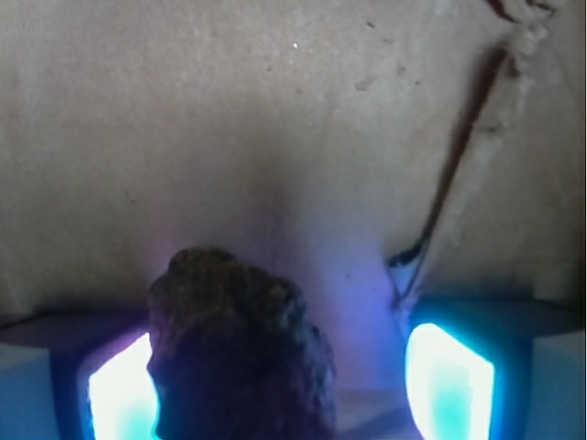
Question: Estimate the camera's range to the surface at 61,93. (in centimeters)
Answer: 4.7 cm

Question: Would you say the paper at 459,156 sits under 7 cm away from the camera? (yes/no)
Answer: yes

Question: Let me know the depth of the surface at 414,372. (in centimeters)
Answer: 6.2 cm

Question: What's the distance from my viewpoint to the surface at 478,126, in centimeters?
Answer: 4.9 cm

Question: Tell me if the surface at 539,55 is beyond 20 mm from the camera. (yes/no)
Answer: yes

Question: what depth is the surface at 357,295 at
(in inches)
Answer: 2.4 in

